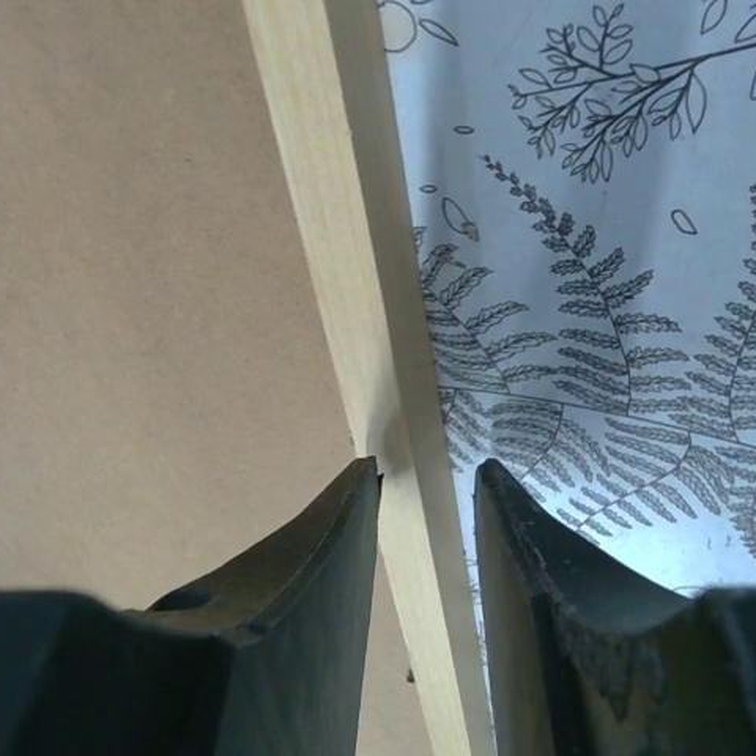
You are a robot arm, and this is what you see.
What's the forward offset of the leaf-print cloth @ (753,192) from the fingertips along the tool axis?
0.5 centimetres
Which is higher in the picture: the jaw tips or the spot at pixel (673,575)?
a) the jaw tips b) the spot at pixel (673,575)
a
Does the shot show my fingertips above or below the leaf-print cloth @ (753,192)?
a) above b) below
b
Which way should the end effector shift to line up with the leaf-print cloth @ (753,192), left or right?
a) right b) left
a
